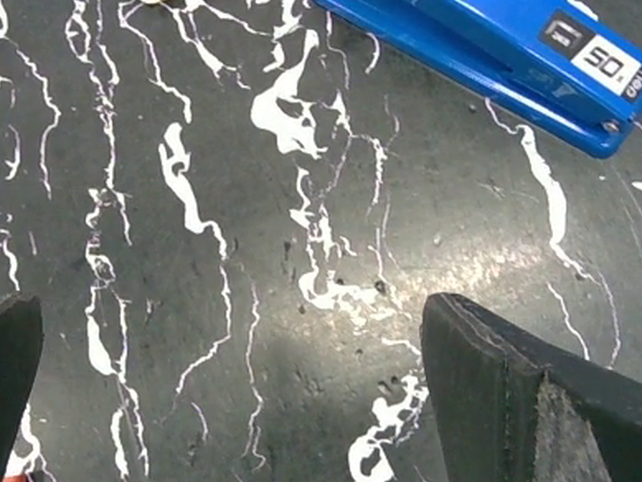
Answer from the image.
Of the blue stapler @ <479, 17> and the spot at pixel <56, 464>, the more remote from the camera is the spot at pixel <56, 464>.
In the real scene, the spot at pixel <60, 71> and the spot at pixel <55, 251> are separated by 89 mm, point to point.
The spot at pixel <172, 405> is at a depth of 268 mm.
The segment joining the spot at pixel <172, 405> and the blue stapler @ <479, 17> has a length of 191 mm.
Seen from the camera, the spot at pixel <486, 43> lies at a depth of 239 mm.
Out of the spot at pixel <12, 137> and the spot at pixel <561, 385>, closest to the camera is the spot at pixel <561, 385>.
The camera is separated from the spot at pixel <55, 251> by 289 mm.
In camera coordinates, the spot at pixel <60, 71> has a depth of 305 mm.
